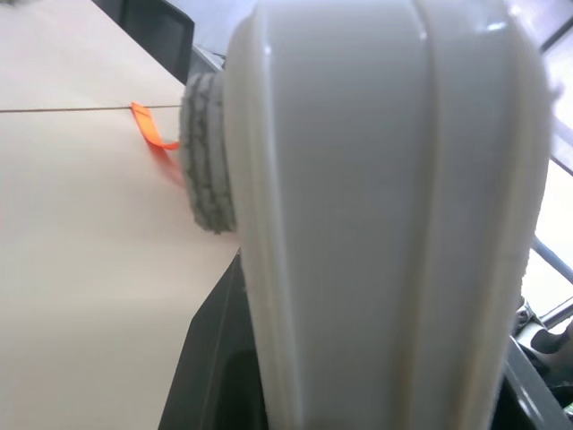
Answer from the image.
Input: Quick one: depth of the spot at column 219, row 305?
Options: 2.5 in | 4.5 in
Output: 2.5 in
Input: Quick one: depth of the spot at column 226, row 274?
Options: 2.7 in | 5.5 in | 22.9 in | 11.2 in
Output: 2.7 in
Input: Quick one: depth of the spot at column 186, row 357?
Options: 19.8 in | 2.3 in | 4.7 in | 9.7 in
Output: 2.3 in
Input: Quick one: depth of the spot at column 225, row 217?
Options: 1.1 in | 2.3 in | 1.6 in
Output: 2.3 in
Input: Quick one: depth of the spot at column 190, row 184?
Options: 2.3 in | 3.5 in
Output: 2.3 in
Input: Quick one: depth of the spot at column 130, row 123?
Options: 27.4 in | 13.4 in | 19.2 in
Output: 13.4 in
